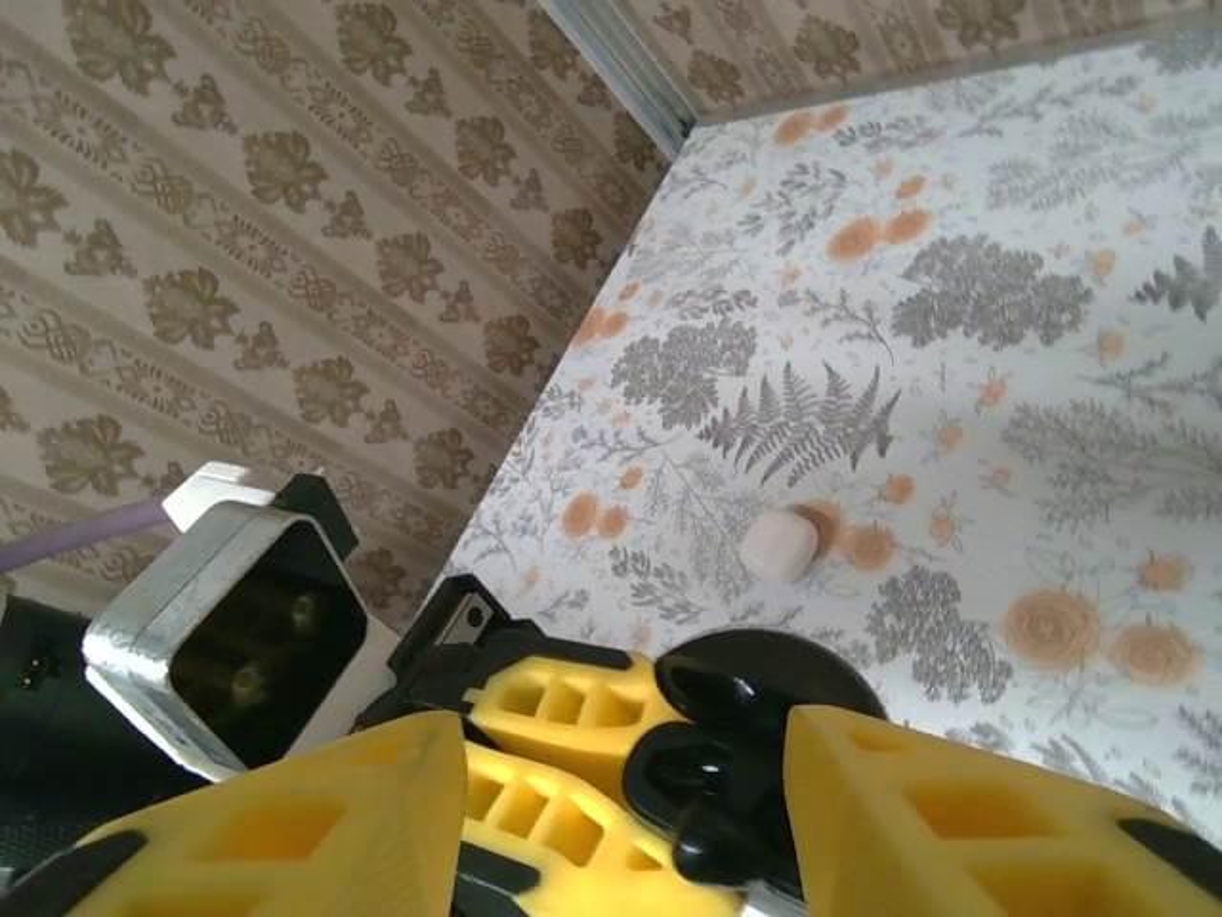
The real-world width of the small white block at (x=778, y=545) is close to 0.042m.
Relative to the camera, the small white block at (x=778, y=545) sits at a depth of 0.458m.
